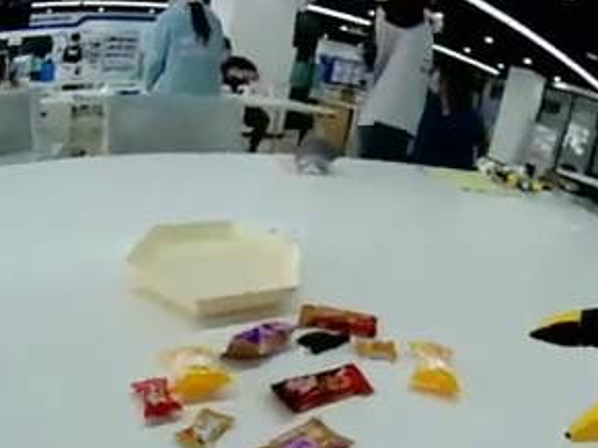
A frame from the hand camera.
Tell me which of point [198, 368] and point [268, 243] is more distant from the lens.
Answer:
point [268, 243]
Point [81, 46] or point [315, 418]: which one is nearer the camera?
Answer:
point [315, 418]
Tell me the distance from the camera to point [151, 237]. Measure in cm.
Answer:
53.5 cm
Would you say point [179, 27] lies more than 400 cm from where the camera is? True or false?
Answer:
false
distance from camera to point [38, 103] in cm?
Answer:
158.2 cm
